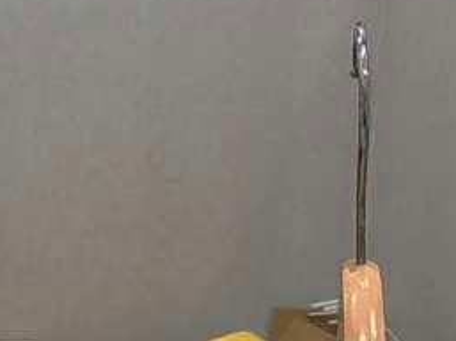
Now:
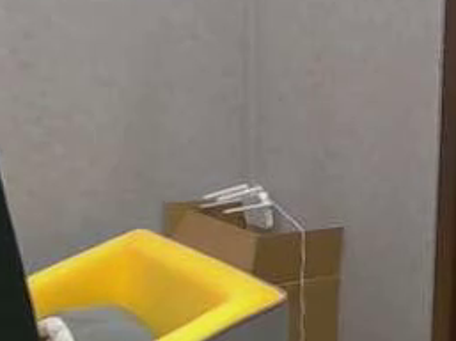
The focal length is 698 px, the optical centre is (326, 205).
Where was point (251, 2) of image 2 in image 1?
[374, 119]
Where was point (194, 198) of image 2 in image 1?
[303, 305]
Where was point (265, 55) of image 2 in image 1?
[383, 170]
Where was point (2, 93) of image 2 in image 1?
[134, 190]
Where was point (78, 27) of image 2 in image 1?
[209, 135]
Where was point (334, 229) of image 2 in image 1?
out of view
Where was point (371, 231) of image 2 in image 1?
out of view
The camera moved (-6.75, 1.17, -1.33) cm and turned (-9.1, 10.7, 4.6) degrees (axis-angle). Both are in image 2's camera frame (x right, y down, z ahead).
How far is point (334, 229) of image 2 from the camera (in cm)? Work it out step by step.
In image 1: out of view, so can't triangulate
Depth ≈ 206.8 cm
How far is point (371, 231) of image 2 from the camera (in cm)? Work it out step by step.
In image 1: out of view, so can't triangulate
Depth ≈ 200.2 cm
